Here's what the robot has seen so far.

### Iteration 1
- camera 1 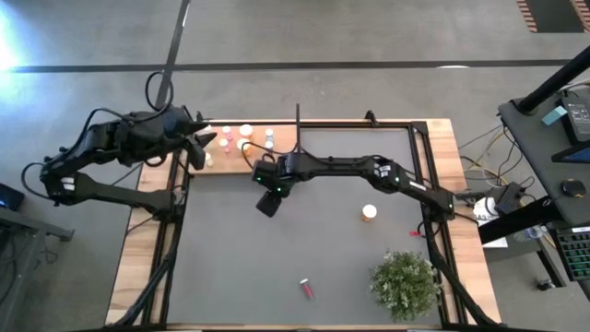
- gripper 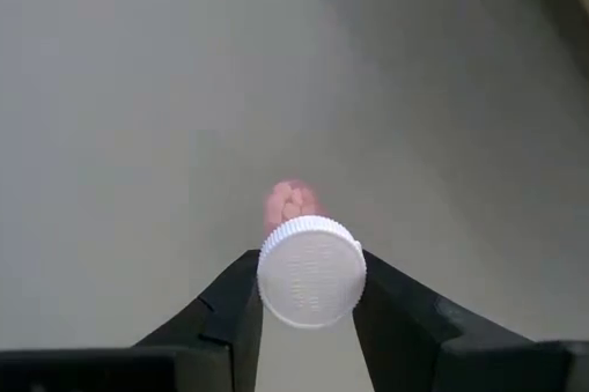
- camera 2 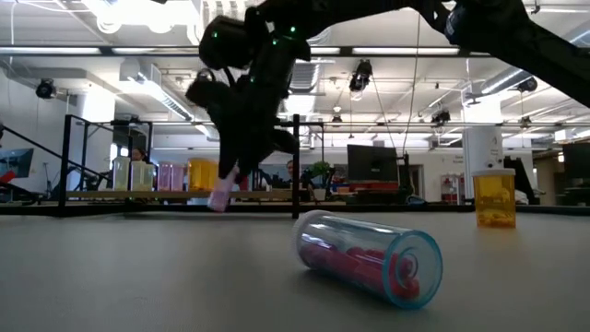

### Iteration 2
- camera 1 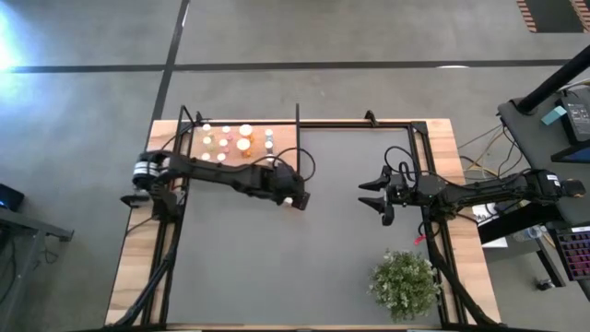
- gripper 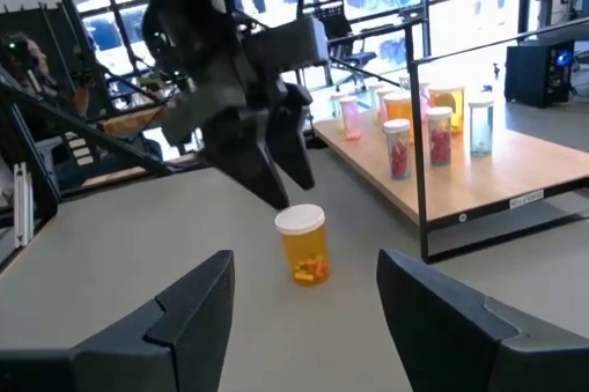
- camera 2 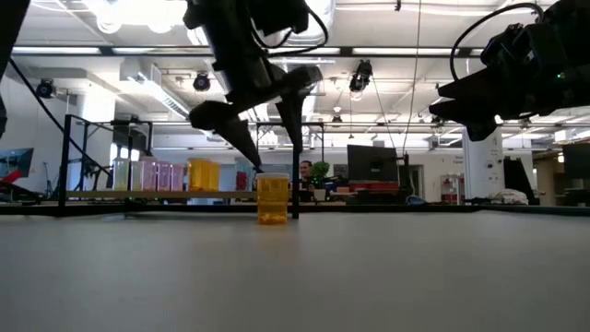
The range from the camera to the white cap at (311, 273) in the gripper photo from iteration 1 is 76 millimetres.
